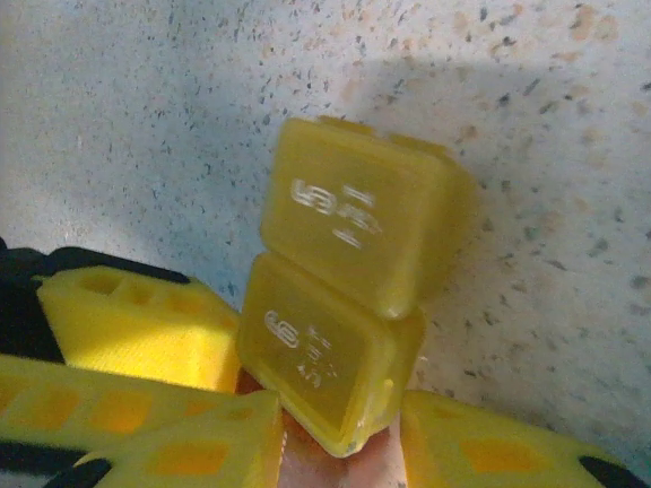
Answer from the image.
In camera coordinates, the point at <93, 158> has a depth of 10.3 inches.
In camera coordinates, the point at <185, 393> has a depth of 3.6 inches.
In camera coordinates, the point at <563, 113> has a depth of 3.0 inches.
In camera coordinates, the point at <18, 11> has a depth of 16.0 inches.
In camera coordinates, the point at <419, 343> has a depth of 3.6 inches.
In camera coordinates, the point at <623, 415> has a depth of 2.7 inches.
In camera coordinates, the point at <632, 120> has a depth of 2.7 inches.
The point at <93, 158> and the point at <18, 11> are 10.1 inches apart.
